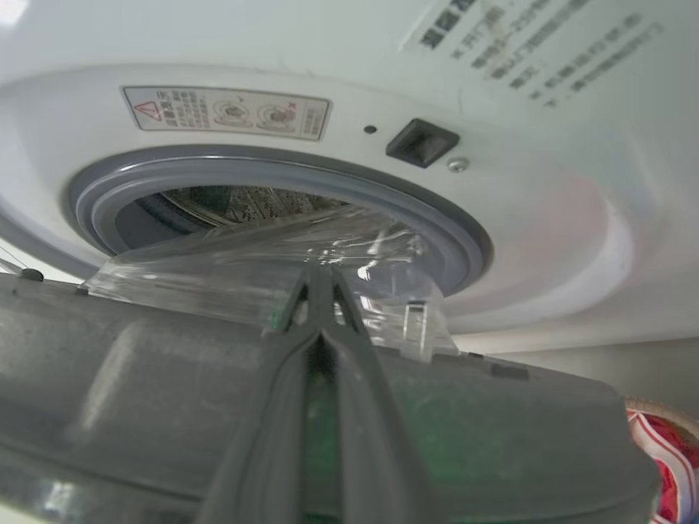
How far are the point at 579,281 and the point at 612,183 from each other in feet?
0.55

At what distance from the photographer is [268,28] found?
87mm

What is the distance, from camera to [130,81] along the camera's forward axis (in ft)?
0.41

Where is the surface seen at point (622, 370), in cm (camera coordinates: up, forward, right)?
(-13.6, 47.5, 34.1)

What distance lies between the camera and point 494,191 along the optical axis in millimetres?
185

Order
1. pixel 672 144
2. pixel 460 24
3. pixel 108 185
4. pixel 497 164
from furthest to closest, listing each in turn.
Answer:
pixel 108 185 > pixel 497 164 > pixel 672 144 > pixel 460 24

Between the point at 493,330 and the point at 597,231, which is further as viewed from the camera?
the point at 493,330

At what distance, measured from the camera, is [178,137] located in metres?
0.16

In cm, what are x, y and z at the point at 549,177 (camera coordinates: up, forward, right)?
(3.8, 16.9, 8.9)

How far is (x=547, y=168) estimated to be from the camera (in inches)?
6.39

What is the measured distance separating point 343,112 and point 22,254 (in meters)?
0.34

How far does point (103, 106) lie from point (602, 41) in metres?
0.17

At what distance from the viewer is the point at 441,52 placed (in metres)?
0.09

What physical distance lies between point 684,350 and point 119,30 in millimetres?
602

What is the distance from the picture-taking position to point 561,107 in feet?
0.35

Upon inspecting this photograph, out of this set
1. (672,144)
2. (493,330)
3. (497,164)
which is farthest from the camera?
(493,330)

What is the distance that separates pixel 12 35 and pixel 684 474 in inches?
21.56

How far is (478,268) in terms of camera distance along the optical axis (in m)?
0.28

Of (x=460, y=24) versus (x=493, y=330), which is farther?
(x=493, y=330)

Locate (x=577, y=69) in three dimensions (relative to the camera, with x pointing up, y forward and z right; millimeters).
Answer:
(49, 94, 58)

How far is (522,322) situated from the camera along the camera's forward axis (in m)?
0.39

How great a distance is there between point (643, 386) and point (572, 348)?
8.5 cm

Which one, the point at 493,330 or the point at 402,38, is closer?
the point at 402,38
